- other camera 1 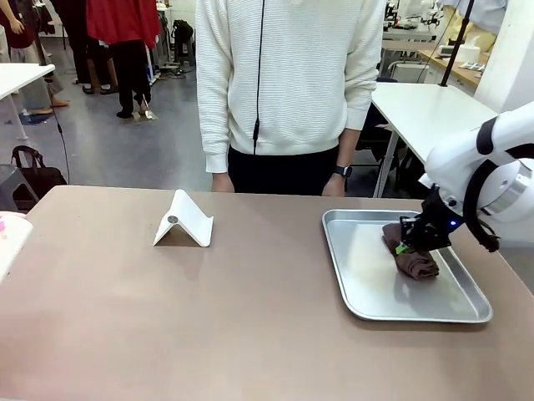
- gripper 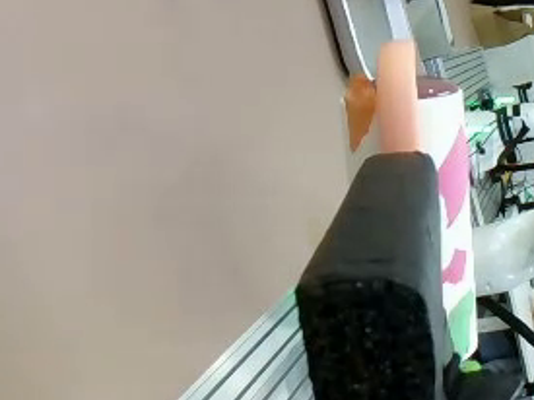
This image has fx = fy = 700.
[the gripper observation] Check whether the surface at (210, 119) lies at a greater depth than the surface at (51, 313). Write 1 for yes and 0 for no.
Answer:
1
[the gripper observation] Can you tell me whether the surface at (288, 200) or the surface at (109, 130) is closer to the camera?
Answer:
surface at (109, 130)
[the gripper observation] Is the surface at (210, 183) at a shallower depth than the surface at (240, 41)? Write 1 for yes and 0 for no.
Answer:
1
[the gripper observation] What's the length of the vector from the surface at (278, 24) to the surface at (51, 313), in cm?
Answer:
42.1
